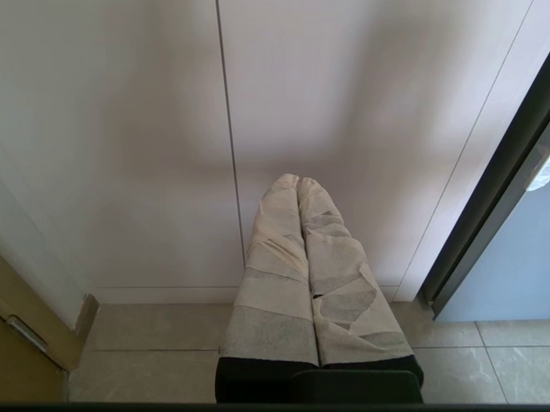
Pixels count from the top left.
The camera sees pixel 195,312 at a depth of 1.142 metres.
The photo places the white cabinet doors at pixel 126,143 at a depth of 0.700 metres.
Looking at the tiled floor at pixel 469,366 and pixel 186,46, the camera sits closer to pixel 186,46.
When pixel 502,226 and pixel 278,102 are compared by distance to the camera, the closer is pixel 278,102.
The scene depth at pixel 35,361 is 0.828 metres.
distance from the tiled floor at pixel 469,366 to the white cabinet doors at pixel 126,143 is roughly 1.066 metres
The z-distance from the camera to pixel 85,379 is 0.985 metres.
